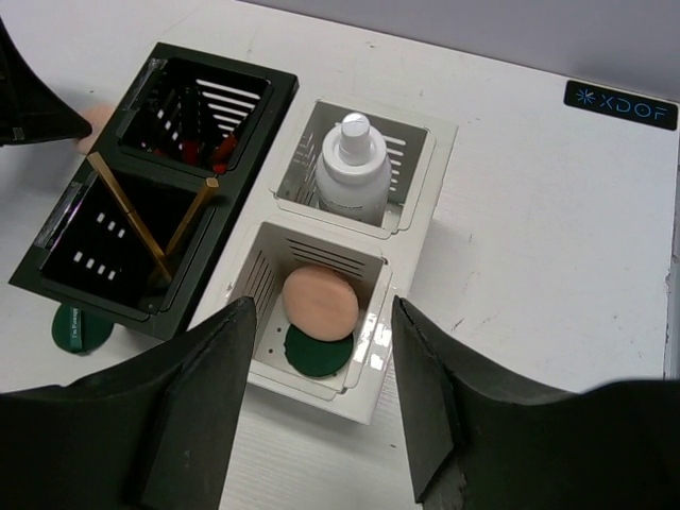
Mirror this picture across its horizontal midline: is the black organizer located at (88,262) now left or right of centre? left
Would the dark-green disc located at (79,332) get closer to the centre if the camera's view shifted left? yes
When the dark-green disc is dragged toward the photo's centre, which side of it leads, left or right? right
